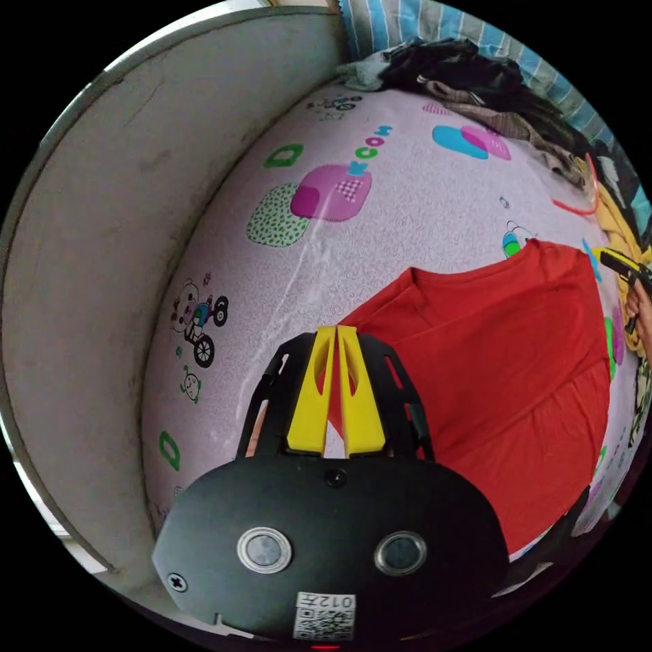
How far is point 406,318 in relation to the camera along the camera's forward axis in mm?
197

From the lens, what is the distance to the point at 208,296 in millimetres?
279

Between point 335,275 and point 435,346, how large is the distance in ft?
0.459

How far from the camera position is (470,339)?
0.570 ft

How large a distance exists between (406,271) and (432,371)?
11.0 cm

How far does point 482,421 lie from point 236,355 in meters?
0.316

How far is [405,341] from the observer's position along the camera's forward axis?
0.194 metres

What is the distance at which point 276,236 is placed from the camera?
0.851 feet

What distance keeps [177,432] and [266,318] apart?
292mm

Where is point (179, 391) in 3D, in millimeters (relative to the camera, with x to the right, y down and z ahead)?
(-262, 114, 274)

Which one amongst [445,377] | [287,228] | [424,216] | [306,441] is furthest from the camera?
[287,228]

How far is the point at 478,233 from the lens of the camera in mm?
189

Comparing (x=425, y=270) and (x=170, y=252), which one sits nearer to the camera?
(x=425, y=270)

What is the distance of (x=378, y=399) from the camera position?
0.076 meters

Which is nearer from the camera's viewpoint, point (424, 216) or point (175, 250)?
point (424, 216)

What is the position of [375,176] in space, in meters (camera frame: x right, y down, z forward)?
(0.072, -0.224, 0.235)

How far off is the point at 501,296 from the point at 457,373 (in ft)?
0.369

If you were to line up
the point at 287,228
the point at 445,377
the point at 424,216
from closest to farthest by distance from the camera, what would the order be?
1. the point at 445,377
2. the point at 424,216
3. the point at 287,228

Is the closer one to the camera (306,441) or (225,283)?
(306,441)

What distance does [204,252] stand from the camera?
29.9 centimetres

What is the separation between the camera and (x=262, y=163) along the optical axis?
0.301m

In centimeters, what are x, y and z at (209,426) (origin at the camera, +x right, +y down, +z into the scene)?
(-18.5, 15.7, 24.8)

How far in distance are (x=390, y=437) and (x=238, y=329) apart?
24.3 centimetres
